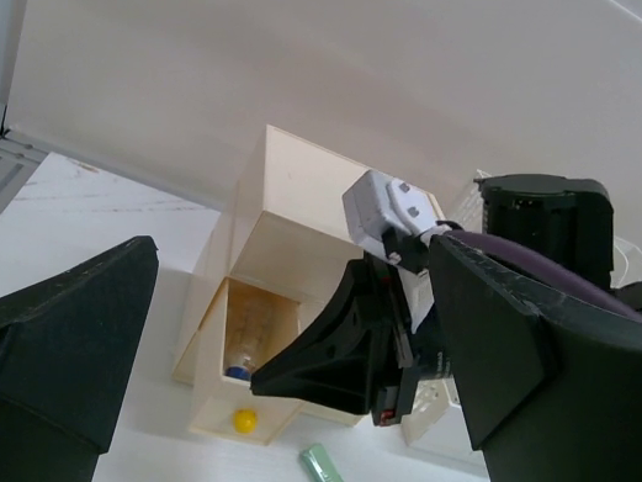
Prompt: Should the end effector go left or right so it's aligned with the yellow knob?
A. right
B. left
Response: B. left

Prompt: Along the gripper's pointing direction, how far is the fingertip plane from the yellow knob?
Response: 1.7 centimetres.

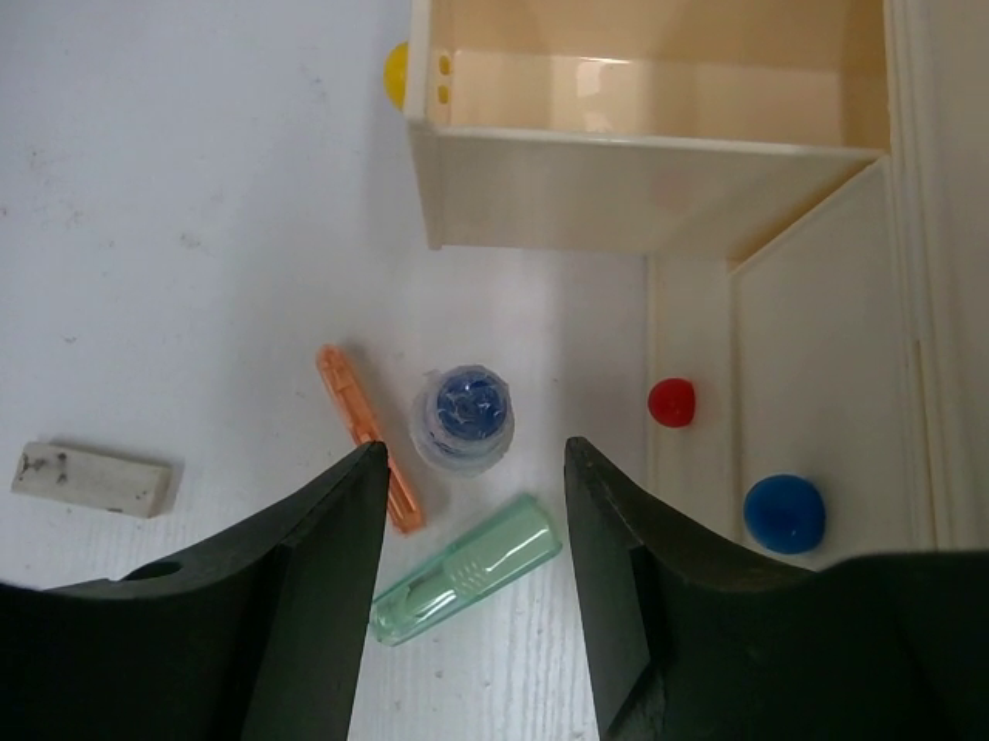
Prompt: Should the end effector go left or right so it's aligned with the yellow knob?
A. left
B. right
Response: A. left

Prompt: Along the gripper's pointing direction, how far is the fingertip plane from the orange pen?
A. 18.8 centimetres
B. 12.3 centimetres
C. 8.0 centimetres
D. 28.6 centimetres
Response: C. 8.0 centimetres

